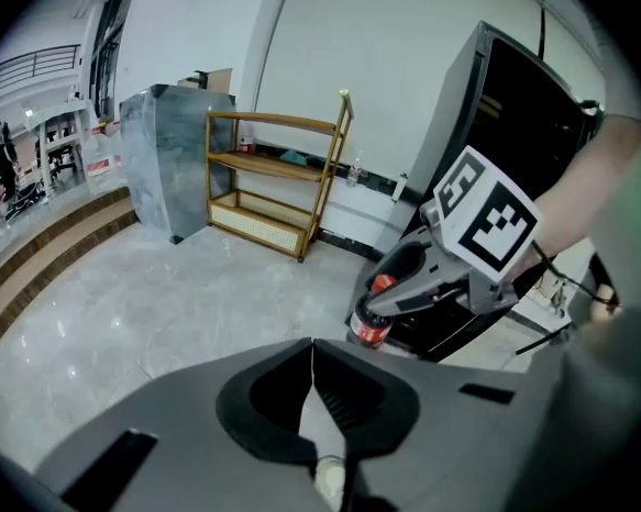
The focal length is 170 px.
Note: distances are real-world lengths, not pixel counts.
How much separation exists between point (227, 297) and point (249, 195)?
792 millimetres

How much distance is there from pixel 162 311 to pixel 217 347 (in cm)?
29.4

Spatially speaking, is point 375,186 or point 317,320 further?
point 375,186

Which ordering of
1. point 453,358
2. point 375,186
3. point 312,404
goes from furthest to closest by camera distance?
1. point 375,186
2. point 453,358
3. point 312,404

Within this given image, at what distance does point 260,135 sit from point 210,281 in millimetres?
1040

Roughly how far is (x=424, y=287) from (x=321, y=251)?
957 mm

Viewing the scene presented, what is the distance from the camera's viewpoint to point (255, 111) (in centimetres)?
90.8

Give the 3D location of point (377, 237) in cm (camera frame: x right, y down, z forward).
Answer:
(37.0, -11.7, 105.1)

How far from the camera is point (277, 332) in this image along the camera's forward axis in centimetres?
59.2

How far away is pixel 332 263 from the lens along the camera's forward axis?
1.020 meters

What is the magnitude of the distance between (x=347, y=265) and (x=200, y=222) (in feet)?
3.270

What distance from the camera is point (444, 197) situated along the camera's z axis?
0.133 metres

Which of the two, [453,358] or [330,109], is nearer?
[453,358]

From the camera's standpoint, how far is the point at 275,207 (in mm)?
1117

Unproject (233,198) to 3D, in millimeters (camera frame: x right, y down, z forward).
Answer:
(-639, -431, 1109)

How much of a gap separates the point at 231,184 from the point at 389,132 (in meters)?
1.117

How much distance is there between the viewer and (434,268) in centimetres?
14.0

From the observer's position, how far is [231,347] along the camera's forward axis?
0.494 metres

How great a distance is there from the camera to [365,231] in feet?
3.452

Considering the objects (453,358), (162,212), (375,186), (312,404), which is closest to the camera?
(312,404)

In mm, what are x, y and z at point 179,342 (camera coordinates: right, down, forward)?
(-494, 308, 437)

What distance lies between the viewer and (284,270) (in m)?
0.864

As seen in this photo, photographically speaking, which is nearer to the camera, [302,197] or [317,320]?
[317,320]
